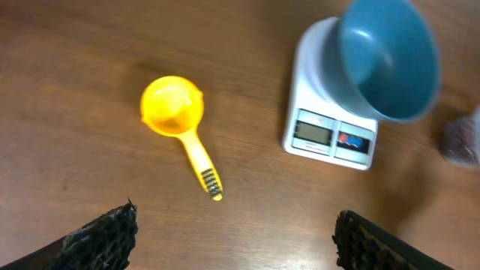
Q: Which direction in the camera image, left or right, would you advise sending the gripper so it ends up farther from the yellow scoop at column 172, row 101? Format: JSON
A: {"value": "right"}
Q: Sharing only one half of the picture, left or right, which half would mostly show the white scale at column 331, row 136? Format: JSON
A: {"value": "right"}
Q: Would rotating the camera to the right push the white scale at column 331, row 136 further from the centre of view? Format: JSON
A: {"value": "no"}
